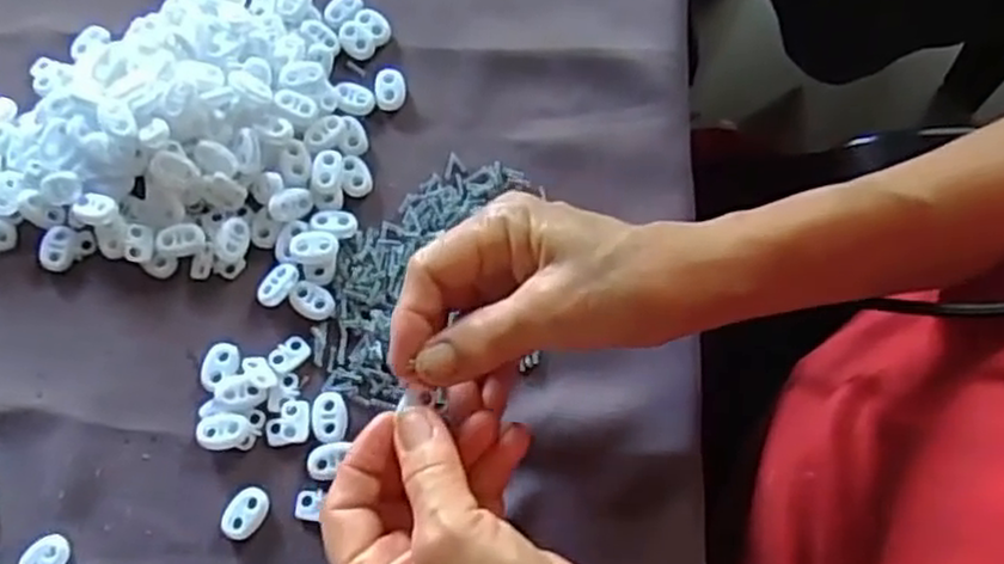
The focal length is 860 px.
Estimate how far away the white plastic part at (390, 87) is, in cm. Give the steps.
Edge pixels: (390, 68), (390, 112)
True size ≈ 2.2 cm
Apparent size = 112 - 68 = 44 px
Depth = focal length · true size / apparent size = 860 · 2.2 / 44 = 43.0 cm
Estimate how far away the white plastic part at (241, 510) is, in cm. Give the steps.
Edge pixels: (262, 489), (228, 538)
True size ≈ 2.6 cm
Apparent size = √((262 - 228)² + (538 - 489)²) = 60 px
Depth = focal length · true size / apparent size = 860 · 2.6 / 60 = 37.3 cm
